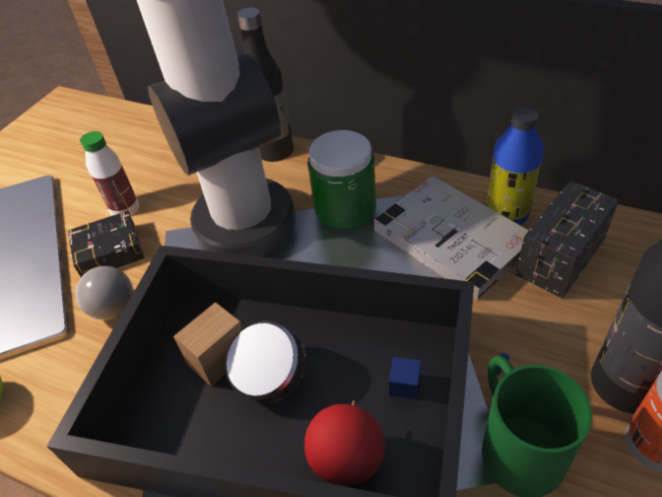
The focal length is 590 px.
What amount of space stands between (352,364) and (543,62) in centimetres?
54.3

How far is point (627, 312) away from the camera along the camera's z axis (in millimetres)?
539

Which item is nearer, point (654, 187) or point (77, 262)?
point (77, 262)

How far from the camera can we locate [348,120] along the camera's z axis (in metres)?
1.116

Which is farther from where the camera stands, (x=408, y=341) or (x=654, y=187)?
(x=654, y=187)

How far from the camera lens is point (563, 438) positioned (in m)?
0.579

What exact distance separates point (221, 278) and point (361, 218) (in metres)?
0.210

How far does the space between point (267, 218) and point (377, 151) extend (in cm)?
40.5

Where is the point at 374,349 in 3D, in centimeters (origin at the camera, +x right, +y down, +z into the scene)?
(5.1, 11.8, 68.8)

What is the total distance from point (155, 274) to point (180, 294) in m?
0.076

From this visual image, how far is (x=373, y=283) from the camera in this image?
2.204 feet

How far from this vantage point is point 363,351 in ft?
2.257

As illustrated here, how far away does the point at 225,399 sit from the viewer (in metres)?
0.662

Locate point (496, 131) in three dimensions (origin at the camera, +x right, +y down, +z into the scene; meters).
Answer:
(0.282, -0.198, 0.995)

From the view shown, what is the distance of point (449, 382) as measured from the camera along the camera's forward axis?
651mm

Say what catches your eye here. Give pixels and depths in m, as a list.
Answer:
- block (404, 378): 0.625 m
- can (265, 362): 0.635 m

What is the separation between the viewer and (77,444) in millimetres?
564

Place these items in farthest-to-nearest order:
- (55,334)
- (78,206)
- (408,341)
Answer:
(78,206) → (55,334) → (408,341)
